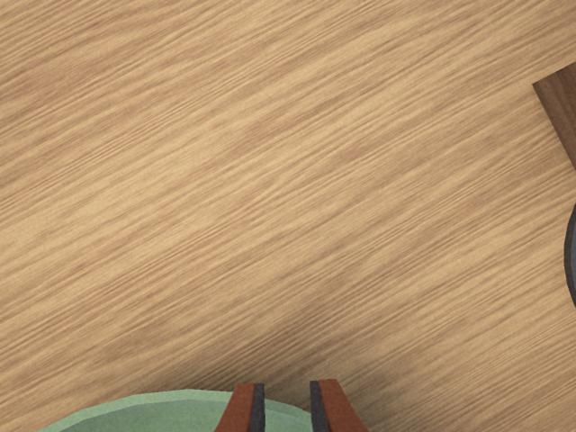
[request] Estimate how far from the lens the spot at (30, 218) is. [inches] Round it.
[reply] approx. 6 in
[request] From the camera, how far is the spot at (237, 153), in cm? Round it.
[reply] approx. 16 cm
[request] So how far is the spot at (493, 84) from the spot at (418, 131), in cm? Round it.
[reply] approx. 4 cm
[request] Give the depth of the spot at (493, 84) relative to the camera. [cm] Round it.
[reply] approx. 16 cm
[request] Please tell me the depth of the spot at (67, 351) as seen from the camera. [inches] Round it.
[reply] approx. 6 in
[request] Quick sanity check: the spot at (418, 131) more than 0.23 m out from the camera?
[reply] no
